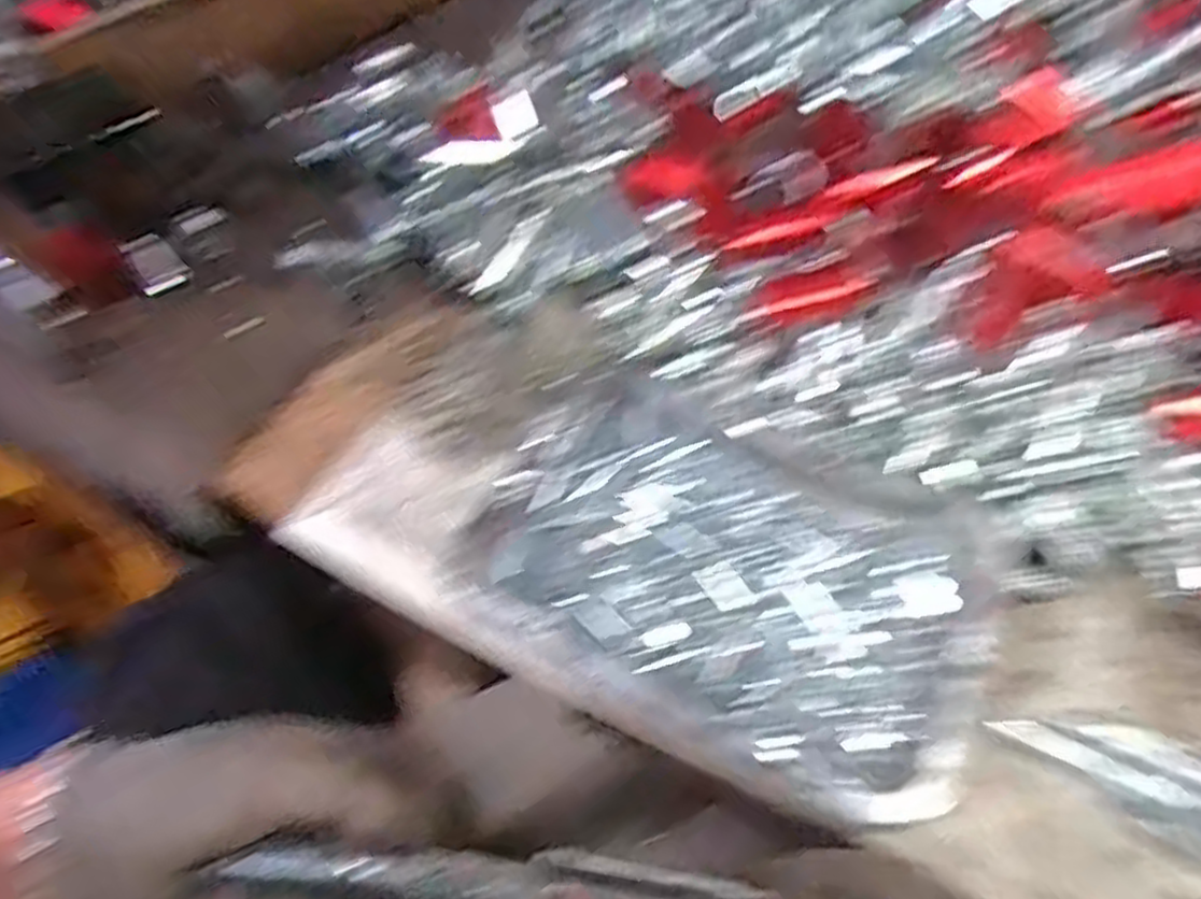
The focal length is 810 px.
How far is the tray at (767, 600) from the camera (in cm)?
42.5
